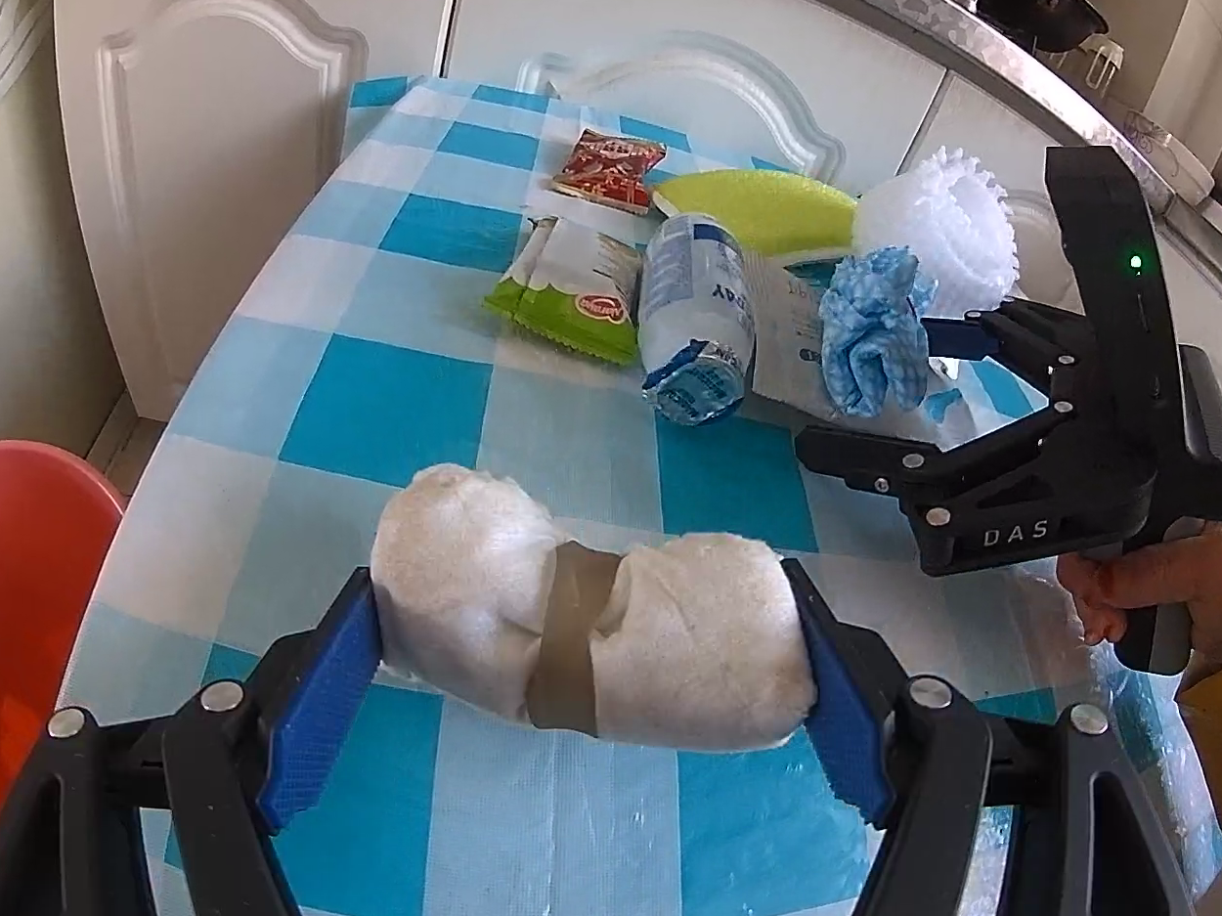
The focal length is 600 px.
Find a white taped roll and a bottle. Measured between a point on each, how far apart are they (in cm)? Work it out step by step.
White taped roll: at (586, 629), depth: about 9.6 cm
Bottle: at (687, 309), depth: about 19.3 cm
Difference across the image: about 7.9 cm
Depth difference = 19.3 - 9.6 = 9.7 cm
Total distance = sqrt(difference across the image^2 + depth difference^2) = sqrt(7.9^2 + 9.7^2) = 12.5 cm
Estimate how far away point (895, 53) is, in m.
0.379
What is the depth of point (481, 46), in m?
0.391
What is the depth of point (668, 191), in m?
0.301
